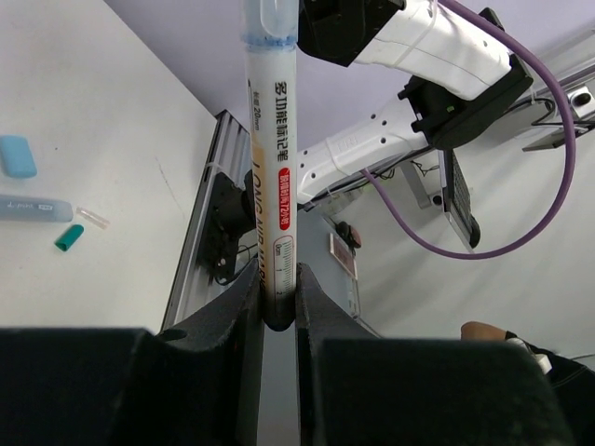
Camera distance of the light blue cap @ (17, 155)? 34.9 centimetres
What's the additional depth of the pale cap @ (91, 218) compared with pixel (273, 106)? 32.3 centimetres
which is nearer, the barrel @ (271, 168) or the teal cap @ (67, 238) The barrel
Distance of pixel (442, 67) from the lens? 32.9 centimetres
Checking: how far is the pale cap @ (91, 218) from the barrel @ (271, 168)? 38.5 centimetres
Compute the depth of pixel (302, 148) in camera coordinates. 85.1 centimetres
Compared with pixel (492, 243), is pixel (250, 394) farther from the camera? No
